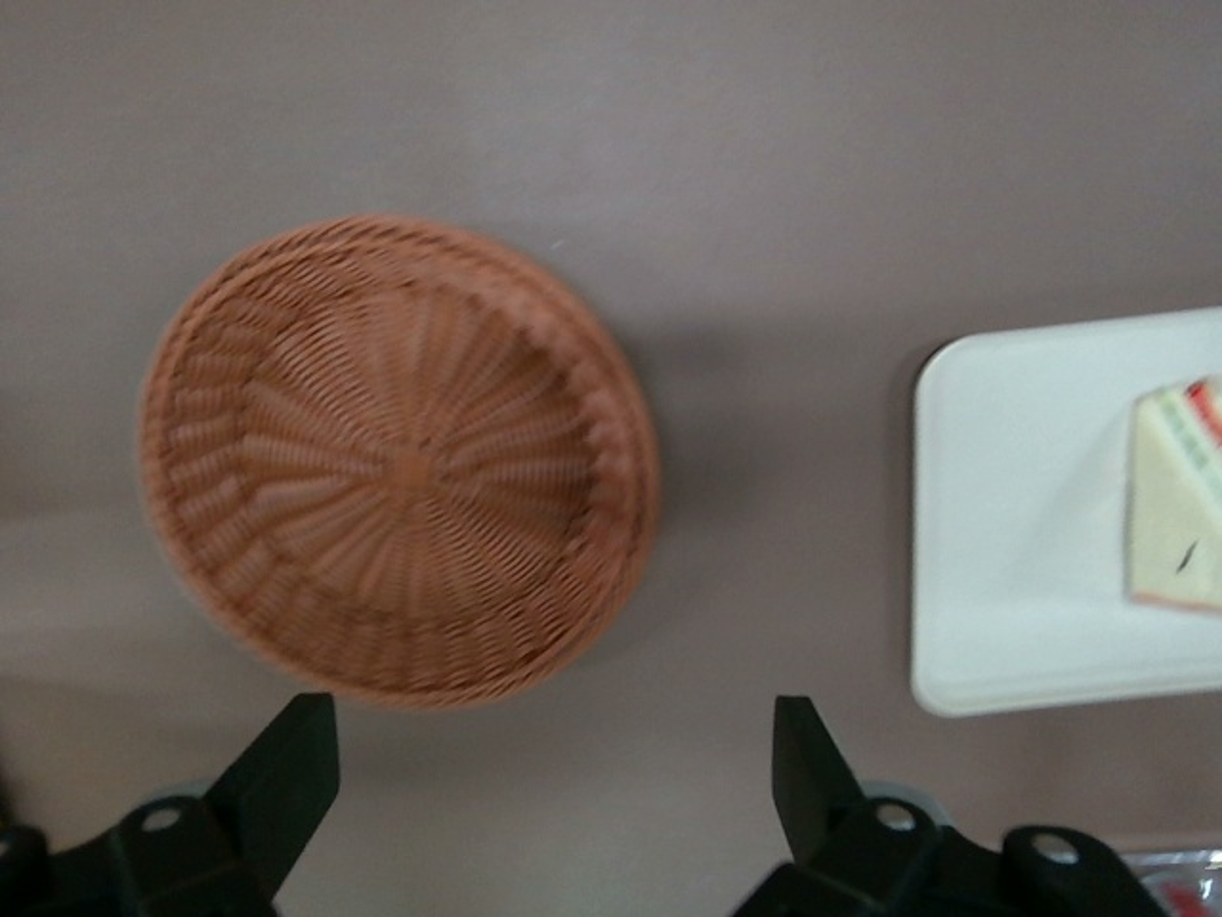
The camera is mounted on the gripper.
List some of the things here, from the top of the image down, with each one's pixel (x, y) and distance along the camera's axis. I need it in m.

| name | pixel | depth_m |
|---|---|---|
| brown wicker basket | [398, 461] | 0.456 |
| white rectangular tray | [1020, 600] | 0.501 |

